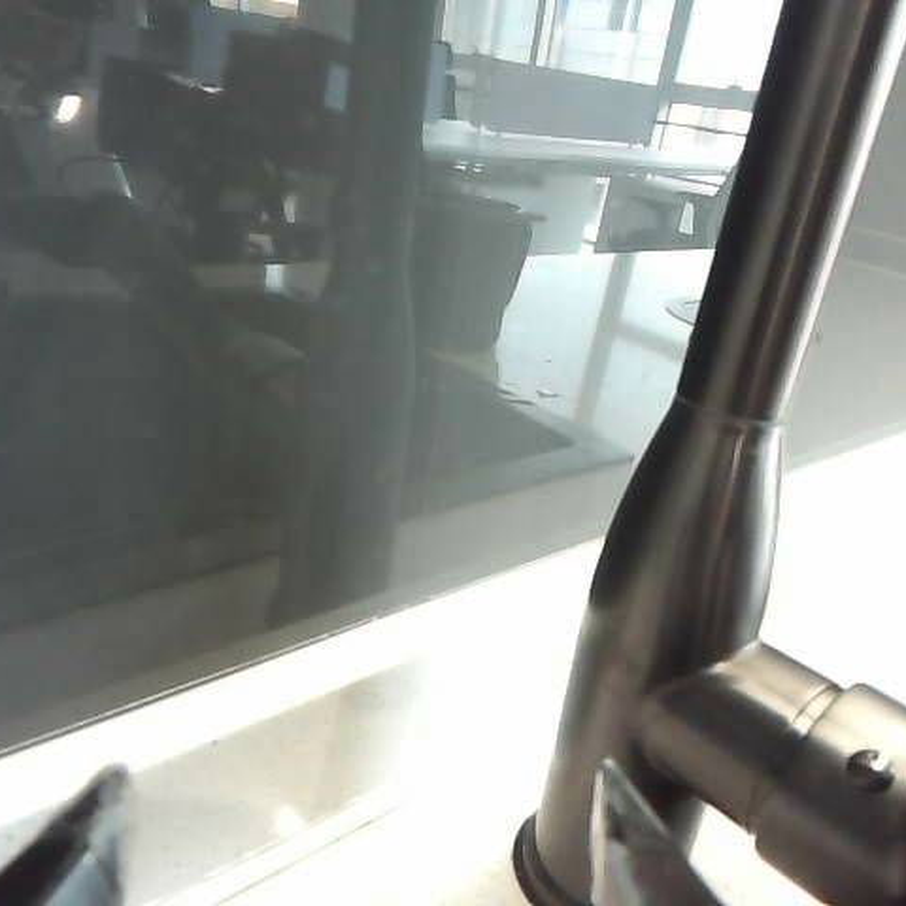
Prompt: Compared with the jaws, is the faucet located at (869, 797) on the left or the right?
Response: Right.

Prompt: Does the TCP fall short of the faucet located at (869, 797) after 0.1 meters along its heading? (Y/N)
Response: N.

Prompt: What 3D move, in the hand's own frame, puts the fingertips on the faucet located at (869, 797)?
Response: Right 0.087 meters, down 0.053 meters and forward 0.045 meters.

